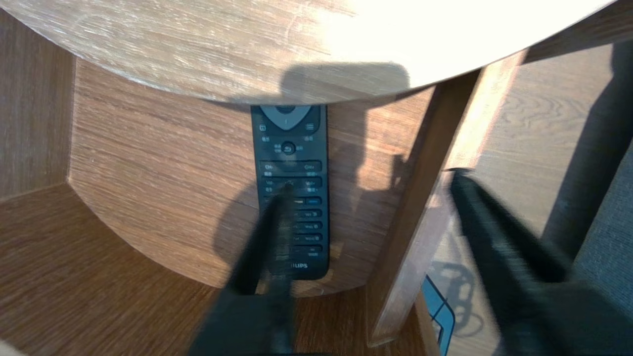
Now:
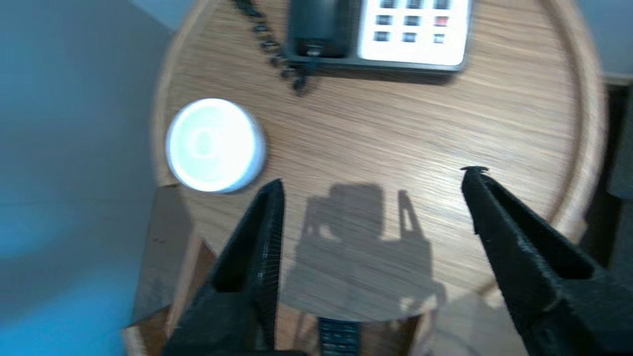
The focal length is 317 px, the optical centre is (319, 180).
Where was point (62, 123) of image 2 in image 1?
out of view
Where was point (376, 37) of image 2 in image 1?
out of view
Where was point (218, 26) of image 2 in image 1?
out of view
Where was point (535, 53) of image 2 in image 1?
out of view
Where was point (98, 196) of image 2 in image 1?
out of view
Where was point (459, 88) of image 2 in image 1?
out of view
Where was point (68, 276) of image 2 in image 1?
out of view
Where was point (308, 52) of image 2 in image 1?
out of view
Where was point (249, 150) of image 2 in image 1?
out of view
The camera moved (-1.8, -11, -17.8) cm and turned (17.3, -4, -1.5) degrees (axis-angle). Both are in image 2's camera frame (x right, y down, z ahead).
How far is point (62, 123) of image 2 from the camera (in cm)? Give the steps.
In image 1: out of view, so can't triangulate
Depth by eye ≈ 66.9 cm
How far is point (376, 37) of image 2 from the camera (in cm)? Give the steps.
In image 1: out of view, so can't triangulate
Depth by eye ≈ 27.1 cm
